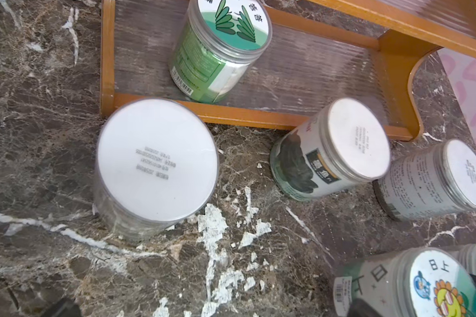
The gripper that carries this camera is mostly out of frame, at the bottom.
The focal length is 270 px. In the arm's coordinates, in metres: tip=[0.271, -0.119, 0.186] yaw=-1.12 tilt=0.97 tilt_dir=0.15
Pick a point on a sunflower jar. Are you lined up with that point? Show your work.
Sunflower jar: pixel (416, 286)
Where the gripper would land if lowered vertically: (132, 302)
Offset right in the picture ≈ 0.199 m
Offset up in the picture ≈ 0.009 m
Picture right, in the arm's axes = (cos(yaw), sin(yaw)) = (cos(-1.12), sin(-1.12)) = (0.436, -0.900)
Picture up, in the arm's axes = (-sin(yaw), cos(yaw)) = (0.900, 0.436)
Move = offset right × picture right + offset up × picture up = 0.199 × (0.436, -0.900) + 0.009 × (0.900, 0.436) = (0.095, -0.175) m
Target = tip + move = (0.271, -0.119) + (0.095, -0.175) = (0.366, -0.294) m
Distance to move = √(0.095² + (-0.175)²) = 0.199 m
Lined up (within 0.02 m)? 0.199 ≥ 0.02, so no
